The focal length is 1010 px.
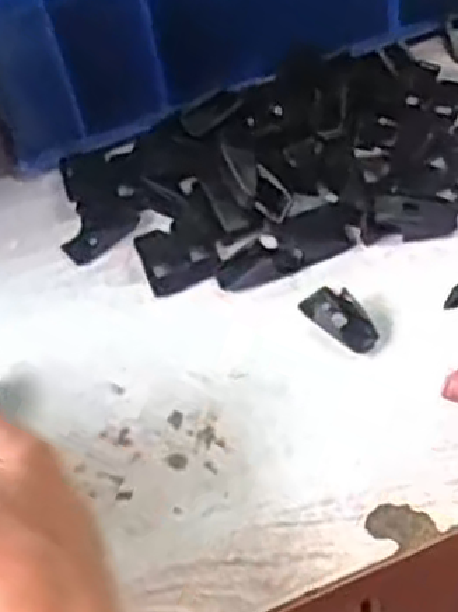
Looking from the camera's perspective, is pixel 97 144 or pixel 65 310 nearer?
pixel 65 310

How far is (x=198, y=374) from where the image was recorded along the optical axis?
46.7 cm

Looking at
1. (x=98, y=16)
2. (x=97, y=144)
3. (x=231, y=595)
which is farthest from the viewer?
(x=97, y=144)

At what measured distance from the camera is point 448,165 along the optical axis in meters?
0.519

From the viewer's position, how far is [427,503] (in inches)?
16.09

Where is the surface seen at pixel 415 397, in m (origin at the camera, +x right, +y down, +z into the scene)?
(0.081, 0.039, 0.439)

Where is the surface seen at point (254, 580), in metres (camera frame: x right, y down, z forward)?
(0.010, 0.105, 0.402)

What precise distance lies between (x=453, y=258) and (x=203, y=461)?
15.3cm

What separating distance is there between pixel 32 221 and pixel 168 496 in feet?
0.611

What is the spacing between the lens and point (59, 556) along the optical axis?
1.114ft

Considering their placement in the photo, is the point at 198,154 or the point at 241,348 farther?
the point at 198,154

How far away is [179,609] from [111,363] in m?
0.124

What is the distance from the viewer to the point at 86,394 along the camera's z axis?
470 millimetres

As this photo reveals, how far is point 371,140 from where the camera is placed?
52.3cm

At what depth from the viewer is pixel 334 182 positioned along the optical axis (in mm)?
514

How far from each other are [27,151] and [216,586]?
0.875 feet

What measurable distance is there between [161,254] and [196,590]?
17.6cm

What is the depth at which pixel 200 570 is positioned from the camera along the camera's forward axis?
0.407 meters

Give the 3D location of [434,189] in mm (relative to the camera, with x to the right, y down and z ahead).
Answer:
(107, -60, 516)

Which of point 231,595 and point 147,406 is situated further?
point 147,406

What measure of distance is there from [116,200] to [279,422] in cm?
16.8

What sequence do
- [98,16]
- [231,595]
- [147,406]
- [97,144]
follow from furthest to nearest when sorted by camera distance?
1. [97,144]
2. [98,16]
3. [147,406]
4. [231,595]

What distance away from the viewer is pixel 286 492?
0.422 meters
